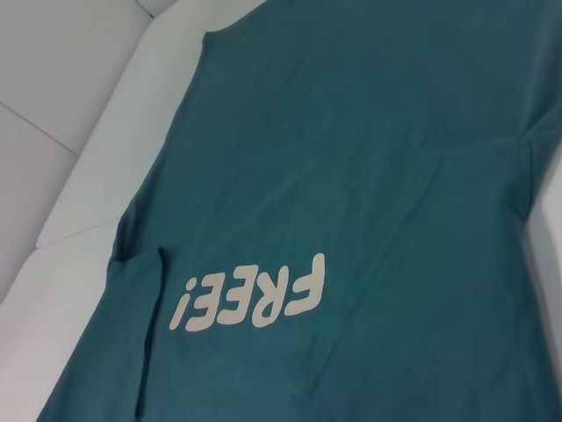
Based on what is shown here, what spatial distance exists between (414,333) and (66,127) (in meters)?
0.895

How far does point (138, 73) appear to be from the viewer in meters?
1.049

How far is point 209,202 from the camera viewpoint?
56.3cm

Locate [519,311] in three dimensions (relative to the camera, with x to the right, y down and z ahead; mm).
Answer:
(118, 50, 272)

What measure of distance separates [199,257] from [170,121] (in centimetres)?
33.2

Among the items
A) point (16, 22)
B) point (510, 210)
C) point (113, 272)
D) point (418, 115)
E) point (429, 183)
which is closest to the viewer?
point (510, 210)

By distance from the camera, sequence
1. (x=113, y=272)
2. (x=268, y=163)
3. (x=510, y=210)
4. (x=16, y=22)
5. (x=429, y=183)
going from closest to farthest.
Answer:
(x=510, y=210) < (x=429, y=183) < (x=268, y=163) < (x=113, y=272) < (x=16, y=22)

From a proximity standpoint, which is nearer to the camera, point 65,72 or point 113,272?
point 113,272

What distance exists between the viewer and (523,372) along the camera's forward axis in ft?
0.837

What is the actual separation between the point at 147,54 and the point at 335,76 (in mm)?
663

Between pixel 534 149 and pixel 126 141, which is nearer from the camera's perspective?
pixel 534 149

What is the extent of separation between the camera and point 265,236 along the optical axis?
46.0cm

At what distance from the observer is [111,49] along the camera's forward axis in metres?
1.126

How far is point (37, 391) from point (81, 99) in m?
0.630

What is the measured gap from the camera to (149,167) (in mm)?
746

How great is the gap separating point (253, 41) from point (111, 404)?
0.487 meters

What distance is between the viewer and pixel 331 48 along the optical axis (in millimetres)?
565

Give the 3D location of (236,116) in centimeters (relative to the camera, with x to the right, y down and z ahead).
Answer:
(-5.9, -11.5, 63.4)

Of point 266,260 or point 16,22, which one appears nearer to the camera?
point 266,260

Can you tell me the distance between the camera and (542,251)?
0.285 metres

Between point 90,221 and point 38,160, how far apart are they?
0.855ft

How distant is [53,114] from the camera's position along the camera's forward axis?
1007 mm

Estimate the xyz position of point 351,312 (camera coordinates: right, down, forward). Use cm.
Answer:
(4.3, 6.5, 34.7)
